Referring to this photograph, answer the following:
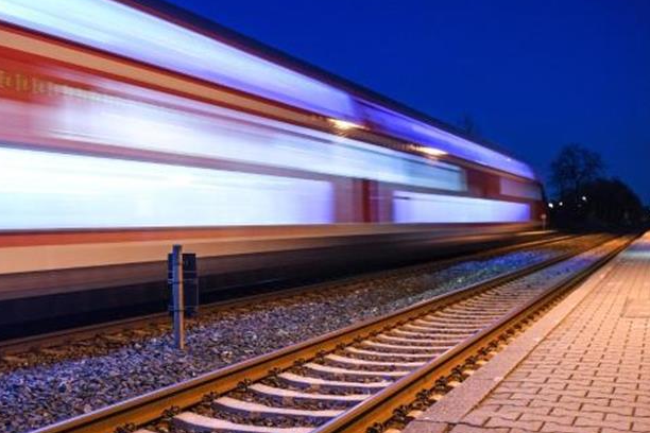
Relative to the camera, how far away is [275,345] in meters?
9.17

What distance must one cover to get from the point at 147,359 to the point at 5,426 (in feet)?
8.57

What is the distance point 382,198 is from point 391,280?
2.24m

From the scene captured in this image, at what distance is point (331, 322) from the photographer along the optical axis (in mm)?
11103

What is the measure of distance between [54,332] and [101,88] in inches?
106

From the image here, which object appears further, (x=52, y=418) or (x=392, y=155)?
(x=392, y=155)

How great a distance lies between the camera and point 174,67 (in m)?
10.0

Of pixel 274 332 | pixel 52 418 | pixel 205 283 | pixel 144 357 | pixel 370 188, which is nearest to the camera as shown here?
pixel 52 418

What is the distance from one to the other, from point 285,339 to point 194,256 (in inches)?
57.7

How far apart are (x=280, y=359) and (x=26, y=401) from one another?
229cm

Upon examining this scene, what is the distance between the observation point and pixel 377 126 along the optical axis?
16718mm

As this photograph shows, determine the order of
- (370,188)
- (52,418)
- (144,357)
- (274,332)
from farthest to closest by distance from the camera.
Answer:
1. (370,188)
2. (274,332)
3. (144,357)
4. (52,418)

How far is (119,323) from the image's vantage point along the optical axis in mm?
10088

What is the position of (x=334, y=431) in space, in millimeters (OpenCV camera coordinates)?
(53, 1253, 5074)

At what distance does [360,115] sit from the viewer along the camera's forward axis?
15905 mm

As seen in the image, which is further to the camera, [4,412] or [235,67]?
[235,67]

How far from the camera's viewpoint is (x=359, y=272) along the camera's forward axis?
19276mm

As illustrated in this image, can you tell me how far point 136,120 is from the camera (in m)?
9.34

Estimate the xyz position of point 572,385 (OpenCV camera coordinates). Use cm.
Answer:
(191, 131, 686)

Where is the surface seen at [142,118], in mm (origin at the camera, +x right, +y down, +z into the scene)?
(-1959, -1054, 9449)

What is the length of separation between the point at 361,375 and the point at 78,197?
10.7ft

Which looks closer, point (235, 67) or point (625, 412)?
point (625, 412)

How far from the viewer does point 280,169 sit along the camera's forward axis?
1250 cm
